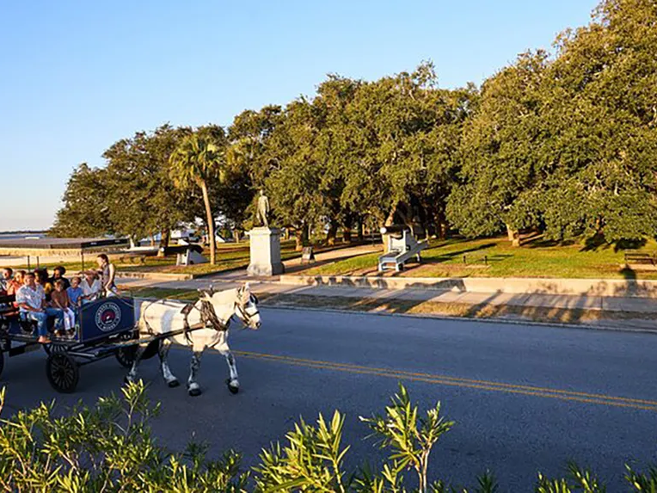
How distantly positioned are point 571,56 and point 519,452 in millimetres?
20895

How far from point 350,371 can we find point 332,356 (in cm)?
111

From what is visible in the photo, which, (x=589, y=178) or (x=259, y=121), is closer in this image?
(x=589, y=178)

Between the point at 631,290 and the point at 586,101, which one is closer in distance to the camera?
the point at 631,290

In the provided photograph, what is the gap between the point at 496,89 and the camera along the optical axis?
26.5 metres

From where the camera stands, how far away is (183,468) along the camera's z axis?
275cm

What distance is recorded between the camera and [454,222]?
92.4ft

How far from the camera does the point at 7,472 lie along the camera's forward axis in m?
2.84

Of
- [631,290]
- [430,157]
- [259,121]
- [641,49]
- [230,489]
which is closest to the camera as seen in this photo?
[230,489]

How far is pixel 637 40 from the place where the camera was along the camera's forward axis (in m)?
20.4

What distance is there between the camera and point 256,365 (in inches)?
391

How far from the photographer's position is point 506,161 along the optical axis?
961 inches

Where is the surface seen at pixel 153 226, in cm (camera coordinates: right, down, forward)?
(-1267, -144, 3548)

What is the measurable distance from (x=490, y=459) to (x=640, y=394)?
345 cm

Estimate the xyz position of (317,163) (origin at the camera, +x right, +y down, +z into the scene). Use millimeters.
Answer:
(-823, -5985, 36418)

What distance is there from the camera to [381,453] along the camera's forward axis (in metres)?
6.10

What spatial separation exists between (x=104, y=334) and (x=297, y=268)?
19190 mm

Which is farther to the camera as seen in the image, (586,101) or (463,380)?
(586,101)

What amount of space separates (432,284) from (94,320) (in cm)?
1382

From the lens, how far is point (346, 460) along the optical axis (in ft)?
19.5

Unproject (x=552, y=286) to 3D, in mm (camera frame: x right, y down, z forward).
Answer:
(7747, 1404, 18114)

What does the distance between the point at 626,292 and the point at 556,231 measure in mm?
5932

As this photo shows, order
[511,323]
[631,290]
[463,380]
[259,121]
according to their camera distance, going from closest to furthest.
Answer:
[463,380] → [511,323] → [631,290] → [259,121]
